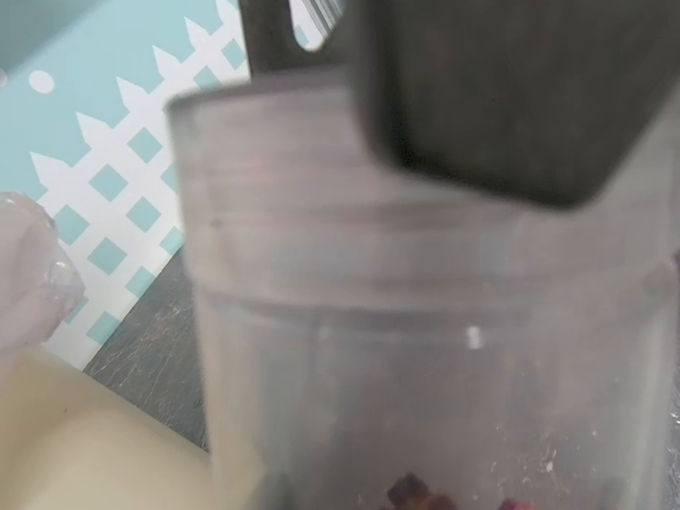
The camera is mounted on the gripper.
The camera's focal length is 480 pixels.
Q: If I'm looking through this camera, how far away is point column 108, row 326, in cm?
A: 63.0 cm
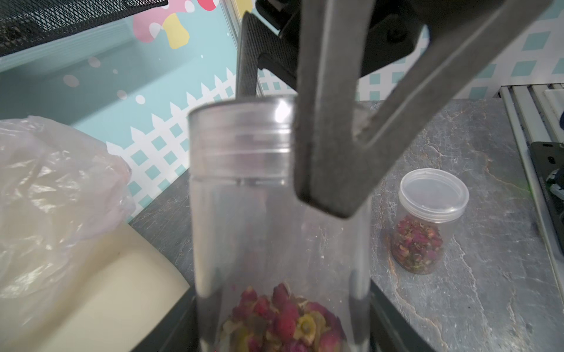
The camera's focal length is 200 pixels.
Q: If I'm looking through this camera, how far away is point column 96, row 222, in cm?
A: 11.6 cm
